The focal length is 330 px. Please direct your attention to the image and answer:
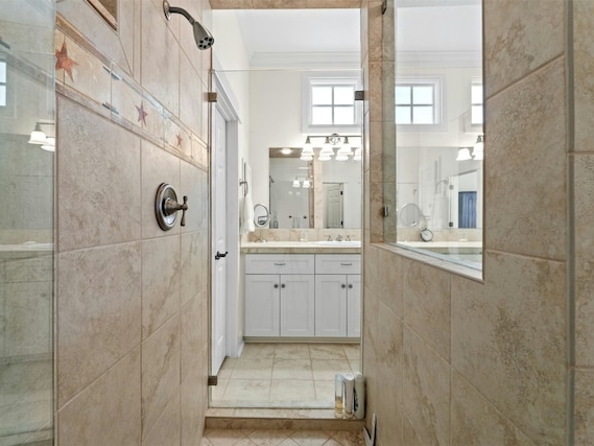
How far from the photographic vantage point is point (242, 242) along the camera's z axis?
279 cm

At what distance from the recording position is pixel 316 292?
9.43 ft

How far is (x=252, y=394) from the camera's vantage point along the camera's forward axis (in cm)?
207

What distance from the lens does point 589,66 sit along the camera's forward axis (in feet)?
1.53

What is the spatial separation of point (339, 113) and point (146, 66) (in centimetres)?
248

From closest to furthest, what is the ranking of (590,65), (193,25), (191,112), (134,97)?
(590,65), (134,97), (193,25), (191,112)

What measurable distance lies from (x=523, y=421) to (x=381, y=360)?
36.9 inches

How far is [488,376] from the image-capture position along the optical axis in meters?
0.65

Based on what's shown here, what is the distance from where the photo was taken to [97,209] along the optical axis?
0.72 m

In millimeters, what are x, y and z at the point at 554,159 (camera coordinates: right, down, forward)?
(380, -94, 495)

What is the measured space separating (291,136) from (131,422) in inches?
108

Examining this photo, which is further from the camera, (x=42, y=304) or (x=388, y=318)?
(x=388, y=318)

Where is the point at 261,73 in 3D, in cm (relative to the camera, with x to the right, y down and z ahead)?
(-33, -135, 298)

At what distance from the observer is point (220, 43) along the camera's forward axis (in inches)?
78.0

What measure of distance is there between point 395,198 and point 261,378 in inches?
60.5

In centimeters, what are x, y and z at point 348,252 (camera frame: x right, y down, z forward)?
(44, 25, 287)

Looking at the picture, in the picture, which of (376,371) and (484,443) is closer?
(484,443)

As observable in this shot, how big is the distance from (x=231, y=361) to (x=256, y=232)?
1172 mm

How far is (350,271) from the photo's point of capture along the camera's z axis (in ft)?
9.45

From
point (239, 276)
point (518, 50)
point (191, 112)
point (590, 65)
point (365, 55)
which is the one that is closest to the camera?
point (590, 65)

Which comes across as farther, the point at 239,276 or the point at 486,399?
the point at 239,276

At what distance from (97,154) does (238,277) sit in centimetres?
196

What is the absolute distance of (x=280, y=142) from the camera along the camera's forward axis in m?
3.18
